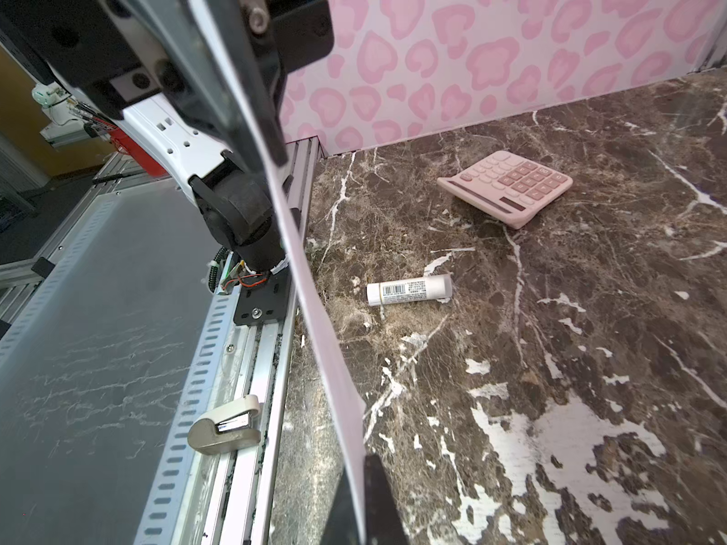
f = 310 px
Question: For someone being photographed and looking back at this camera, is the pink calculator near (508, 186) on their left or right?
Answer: left

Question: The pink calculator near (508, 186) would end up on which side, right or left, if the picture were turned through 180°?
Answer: left

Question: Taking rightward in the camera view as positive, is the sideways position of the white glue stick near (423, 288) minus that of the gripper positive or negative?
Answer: positive

